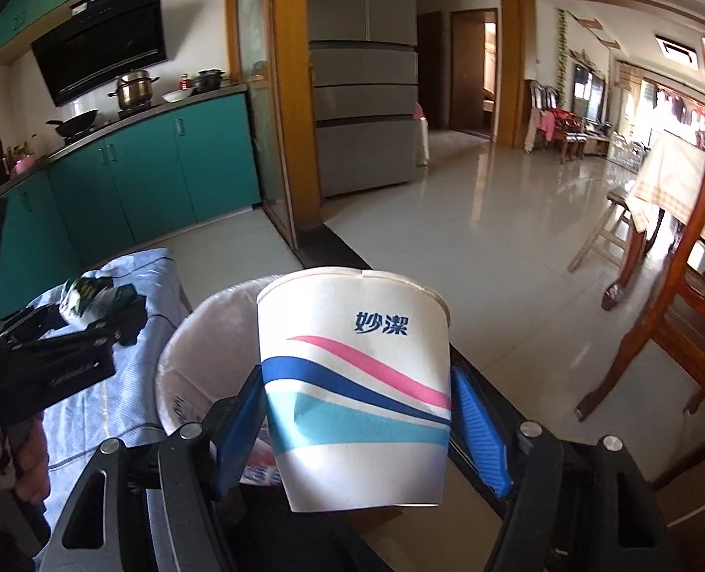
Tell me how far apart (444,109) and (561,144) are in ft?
6.093

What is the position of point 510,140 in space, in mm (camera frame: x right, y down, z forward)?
(2078, -1950, 3339)

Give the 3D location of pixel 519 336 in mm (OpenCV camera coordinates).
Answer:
(572, 173, 929)

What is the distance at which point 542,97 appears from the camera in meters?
2.968

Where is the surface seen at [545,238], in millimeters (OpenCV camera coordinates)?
(1072, -271, 1456)

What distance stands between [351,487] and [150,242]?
1.969m

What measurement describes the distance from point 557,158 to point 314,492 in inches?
173.91

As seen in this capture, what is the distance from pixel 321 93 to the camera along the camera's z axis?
145.7cm

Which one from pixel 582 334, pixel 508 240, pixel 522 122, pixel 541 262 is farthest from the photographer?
pixel 522 122

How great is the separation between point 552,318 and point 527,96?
359.2 centimetres

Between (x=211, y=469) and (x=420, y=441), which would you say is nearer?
(x=211, y=469)

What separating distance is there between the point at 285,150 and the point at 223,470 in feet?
3.977

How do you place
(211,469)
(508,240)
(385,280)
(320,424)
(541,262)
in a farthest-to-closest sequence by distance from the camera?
(508,240), (541,262), (385,280), (320,424), (211,469)

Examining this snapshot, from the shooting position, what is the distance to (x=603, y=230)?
979 mm

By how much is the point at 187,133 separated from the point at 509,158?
121.35 inches

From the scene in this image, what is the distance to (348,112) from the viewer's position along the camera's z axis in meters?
1.597

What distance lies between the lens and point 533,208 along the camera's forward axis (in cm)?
178.7

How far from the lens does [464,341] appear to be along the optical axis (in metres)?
0.938

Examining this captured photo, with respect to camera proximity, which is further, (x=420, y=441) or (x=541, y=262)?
(x=541, y=262)

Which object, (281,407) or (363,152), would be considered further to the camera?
(363,152)

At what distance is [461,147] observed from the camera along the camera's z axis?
3106mm

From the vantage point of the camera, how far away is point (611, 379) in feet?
1.733

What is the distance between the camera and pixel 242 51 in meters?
1.366
